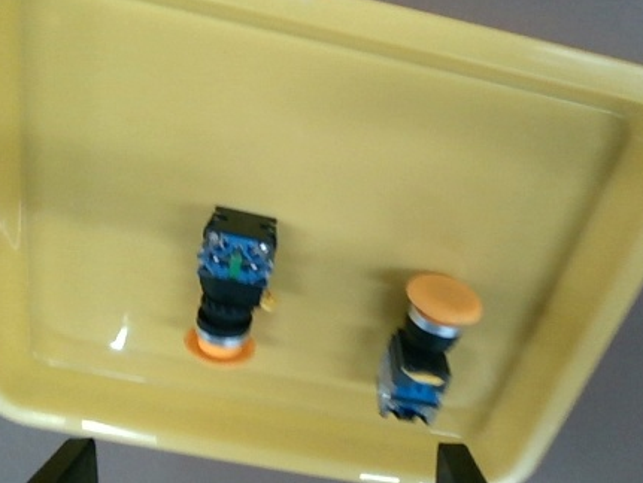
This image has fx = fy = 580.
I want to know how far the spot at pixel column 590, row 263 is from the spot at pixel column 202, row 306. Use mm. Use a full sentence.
From the spot at pixel column 590, row 263 to the spot at pixel column 202, row 306 it is 199 millimetres.
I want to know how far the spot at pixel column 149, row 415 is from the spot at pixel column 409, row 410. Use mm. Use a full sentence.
From the spot at pixel column 149, row 415 to the spot at pixel column 409, row 410 it is 153 millimetres.
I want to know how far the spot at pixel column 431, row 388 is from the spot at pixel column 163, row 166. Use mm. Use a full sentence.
From the spot at pixel column 431, row 388 to the spot at pixel column 163, row 166 it is 179 millimetres.
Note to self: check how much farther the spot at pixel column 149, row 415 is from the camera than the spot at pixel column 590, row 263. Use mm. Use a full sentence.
The range offset of the spot at pixel column 149, row 415 beyond the spot at pixel column 590, row 263 is 44 millimetres.
